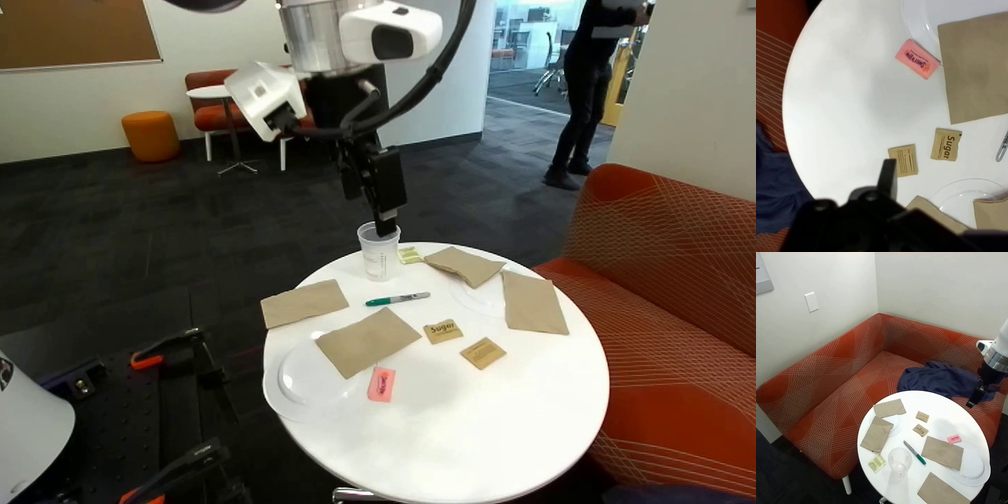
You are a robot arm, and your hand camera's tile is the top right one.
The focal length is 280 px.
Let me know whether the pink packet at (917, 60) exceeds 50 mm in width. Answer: No.
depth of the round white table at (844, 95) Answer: ~441 mm.
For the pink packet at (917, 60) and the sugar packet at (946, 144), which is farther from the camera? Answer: The sugar packet.
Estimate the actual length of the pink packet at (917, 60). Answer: ~62 mm.
